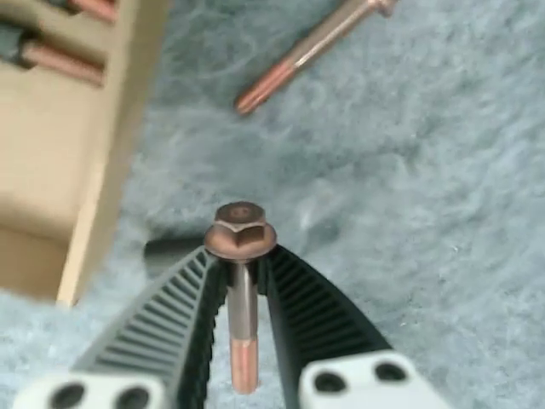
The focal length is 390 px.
the sleeve at column 163, row 250 distance from the copper bolt at column 242, row 298 = 68 mm
distance from camera to the sleeve at column 163, row 250 = 178 mm
range to the copper bolt at column 242, row 298 = 122 mm
measured depth of the spot at column 29, row 190 = 175 mm
measured distance the spot at column 29, row 190 to the spot at column 313, row 319 = 147 mm
the spot at column 340, row 383 z distance from camera = 75 mm
line length the spot at column 82, row 258 to the spot at column 340, row 383 = 111 mm
depth reading for the spot at column 82, row 258 = 146 mm
